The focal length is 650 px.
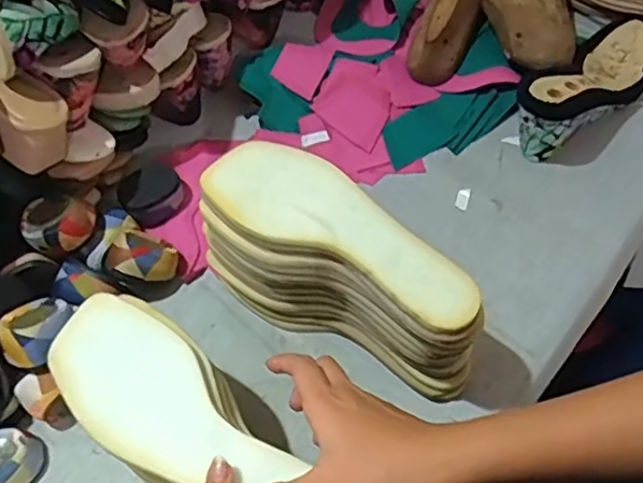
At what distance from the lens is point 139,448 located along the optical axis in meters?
0.412

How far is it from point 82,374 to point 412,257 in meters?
0.236

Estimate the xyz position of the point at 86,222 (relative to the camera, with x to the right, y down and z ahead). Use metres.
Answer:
(-0.211, -0.017, 0.591)

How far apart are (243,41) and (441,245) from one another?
13.84 inches

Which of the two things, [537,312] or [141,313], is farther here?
[537,312]

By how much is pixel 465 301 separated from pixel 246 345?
0.758 feet

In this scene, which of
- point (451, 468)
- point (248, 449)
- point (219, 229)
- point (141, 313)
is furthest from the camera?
point (219, 229)

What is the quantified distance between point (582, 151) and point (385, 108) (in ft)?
0.693

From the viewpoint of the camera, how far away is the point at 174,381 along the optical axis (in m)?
0.433

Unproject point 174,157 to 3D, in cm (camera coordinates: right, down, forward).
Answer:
(-15.8, -9.0, 70.3)

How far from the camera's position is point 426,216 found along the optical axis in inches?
25.35

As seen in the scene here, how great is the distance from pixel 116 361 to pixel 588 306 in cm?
41.5

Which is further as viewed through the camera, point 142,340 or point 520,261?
point 520,261

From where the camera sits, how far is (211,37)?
68.4 cm

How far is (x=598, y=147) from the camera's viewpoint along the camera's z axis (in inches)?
26.03

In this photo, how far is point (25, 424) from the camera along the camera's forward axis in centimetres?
56.2

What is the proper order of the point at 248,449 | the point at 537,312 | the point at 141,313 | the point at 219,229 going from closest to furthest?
1. the point at 248,449
2. the point at 141,313
3. the point at 219,229
4. the point at 537,312

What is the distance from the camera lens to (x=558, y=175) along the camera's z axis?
65.3cm

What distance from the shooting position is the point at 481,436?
35.3 cm

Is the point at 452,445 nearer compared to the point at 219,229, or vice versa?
the point at 452,445

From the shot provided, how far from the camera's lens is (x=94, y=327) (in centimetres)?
44.9

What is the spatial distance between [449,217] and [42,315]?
0.382m

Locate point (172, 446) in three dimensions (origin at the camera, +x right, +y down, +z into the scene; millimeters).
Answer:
(-94, 130, 412)
